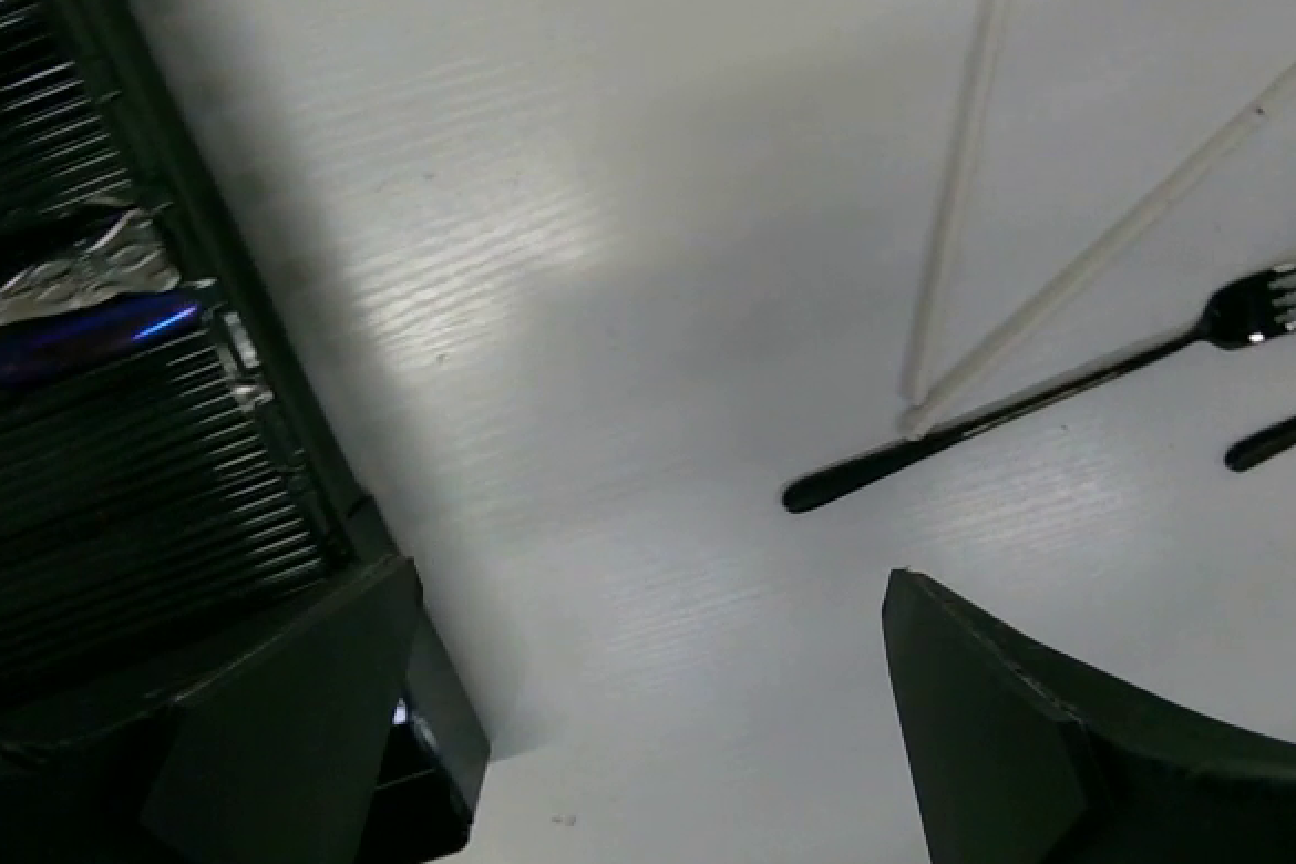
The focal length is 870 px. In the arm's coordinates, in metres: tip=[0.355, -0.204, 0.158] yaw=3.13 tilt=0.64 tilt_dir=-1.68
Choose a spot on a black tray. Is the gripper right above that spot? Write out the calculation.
Black tray: at (105, 523)
Where the gripper would land: (630, 430)
Offset right in the image ≈ -0.172 m
Offset up in the image ≈ -0.029 m
Image right, in the arm's axes = (cos(yaw), sin(yaw)) = (cos(3.13), sin(3.13)) = (-1.000, 0.012)
Image up, in the arm's axes = (-sin(yaw), cos(yaw)) = (-0.012, -1.000)
Move = offset right · image right + offset up · image up = -0.172 · (-1.000, 0.012) + (-0.029) · (-0.012, -1.000) = (0.172, 0.027) m
Goal = tip + move = (0.355, -0.204) + (0.172, 0.027) = (0.527, -0.177) m
Length of the move = √(0.172² + 0.027²) = 0.174 m
Lined up (within 0.02 m)? 0.174 ≥ 0.02, so no
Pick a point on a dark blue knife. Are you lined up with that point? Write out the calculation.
Dark blue knife: at (85, 346)
Where the gripper would land: (630, 430)
Offset right in the image ≈ -0.165 m
Offset up in the image ≈ 0.028 m
Image right, in the arm's axes = (cos(yaw), sin(yaw)) = (cos(3.13), sin(3.13)) = (-1.000, 0.012)
Image up, in the arm's axes = (-sin(yaw), cos(yaw)) = (-0.012, -1.000)
Move = offset right · image right + offset up · image up = -0.165 · (-1.000, 0.012) + 0.028 · (-0.012, -1.000) = (0.165, -0.030) m
Goal = tip + move = (0.355, -0.204) + (0.165, -0.030) = (0.520, -0.234) m
Length of the move = √(0.165² + (-0.030)²) = 0.168 m
Lined up (within 0.02 m)? 0.168 ≥ 0.02, so no
